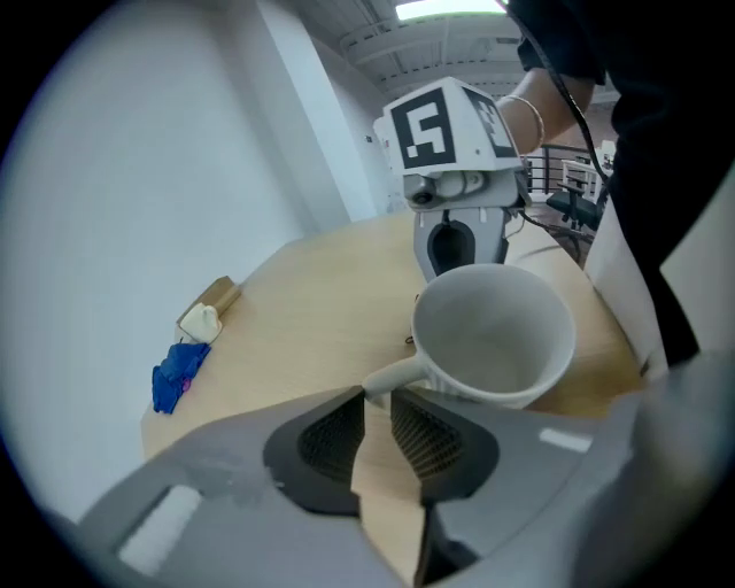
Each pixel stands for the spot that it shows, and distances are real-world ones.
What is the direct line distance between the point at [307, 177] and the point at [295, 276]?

29 inches.

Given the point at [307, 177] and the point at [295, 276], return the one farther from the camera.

The point at [307, 177].

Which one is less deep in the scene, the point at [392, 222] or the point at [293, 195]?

The point at [392, 222].

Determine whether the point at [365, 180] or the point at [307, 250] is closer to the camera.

The point at [307, 250].

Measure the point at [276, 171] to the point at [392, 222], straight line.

29 inches.

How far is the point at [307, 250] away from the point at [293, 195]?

21 inches.

